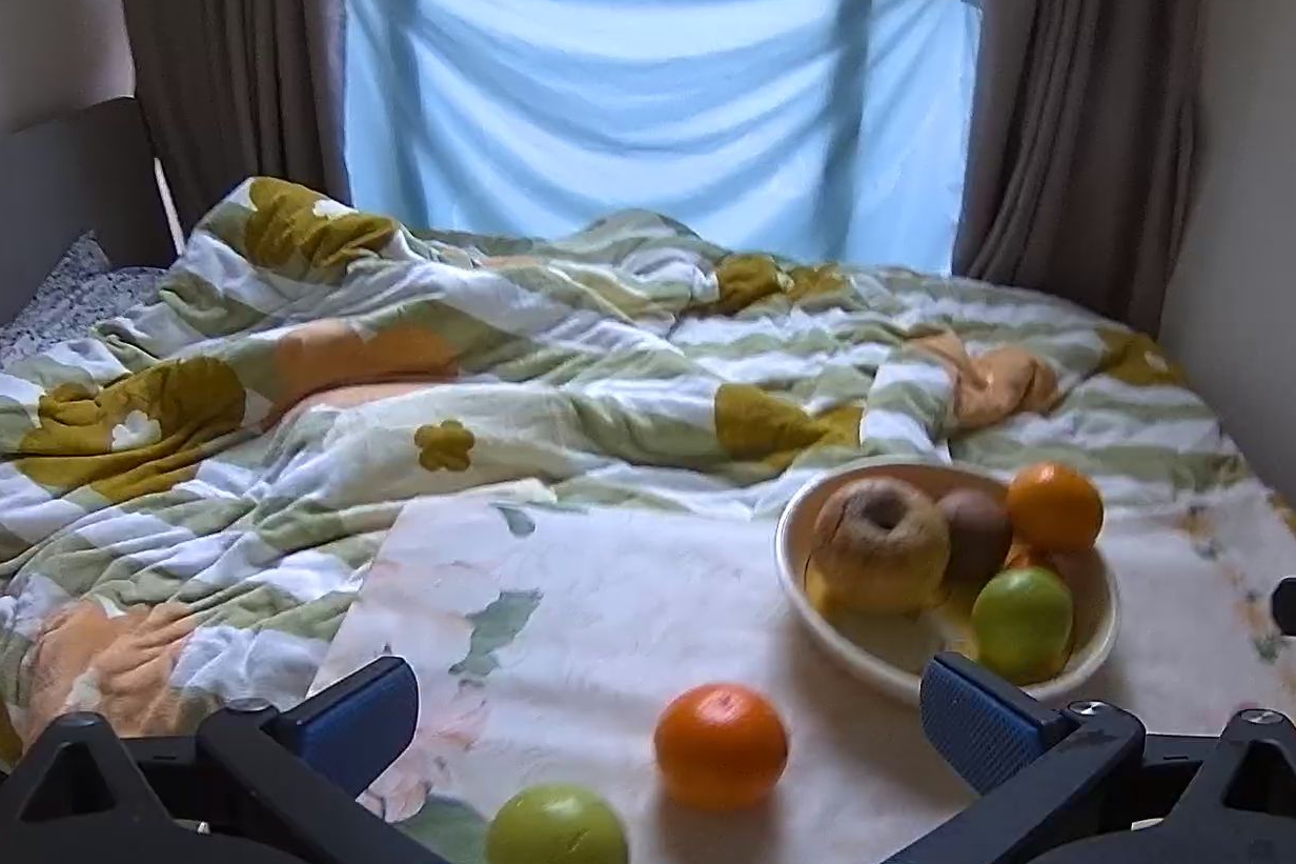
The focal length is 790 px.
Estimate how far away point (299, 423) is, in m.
0.829
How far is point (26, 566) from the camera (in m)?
0.626
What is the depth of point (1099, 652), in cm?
34.1
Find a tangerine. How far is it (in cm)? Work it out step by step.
Pixel: (722, 744)
Opposite edges: (658, 762), (785, 730)
Apparent span = sqrt((785 - 658)^2 + (762 - 730)^2) = 131 px
True span: about 5.3 cm
Depth = focal length * true span / apparent span = 790 * 5.3 / 131 = 32.0 cm
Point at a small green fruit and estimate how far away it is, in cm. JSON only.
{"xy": [1026, 611], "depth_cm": 34.9}
